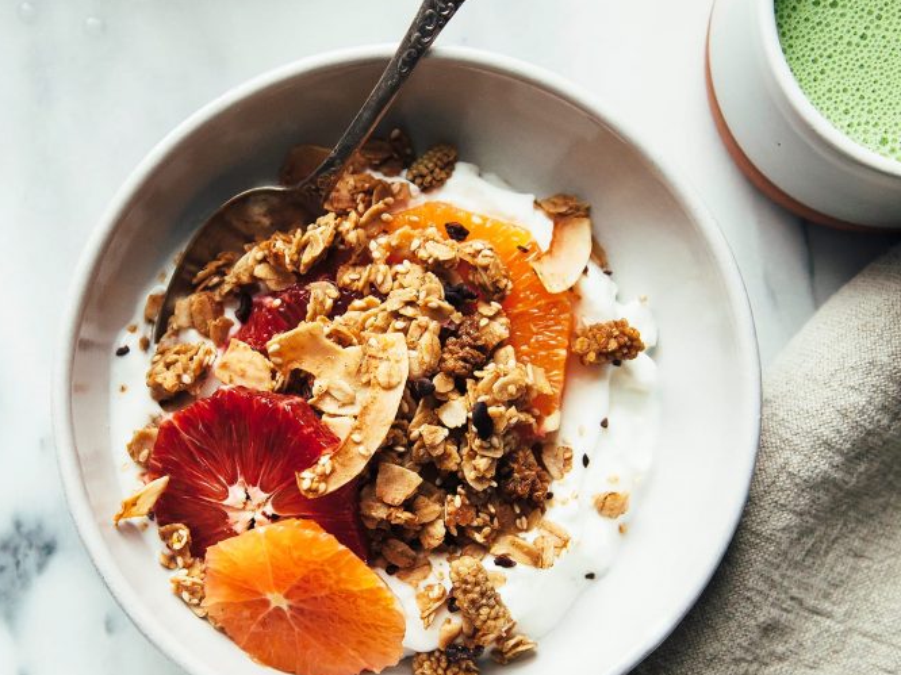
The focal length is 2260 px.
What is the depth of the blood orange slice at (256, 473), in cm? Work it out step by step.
Endpoints: (154, 507), (356, 506)
Actual size ~ 4.8 cm
Size in pixels = sqrt((356 - 154)**2 + (507 - 506)**2) = 202 px
Distance = focal length * actual size / size in pixels = 2260 * 4.8 / 202 = 53.7 cm
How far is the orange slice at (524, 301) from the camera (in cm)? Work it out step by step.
Endpoints: (404, 210), (558, 412)
Actual size ~ 6.1 cm
Size in pixels = sqrt((558 - 404)**2 + (412 - 210)**2) = 254 px
Distance = focal length * actual size / size in pixels = 2260 * 6.1 / 254 = 54.3 cm
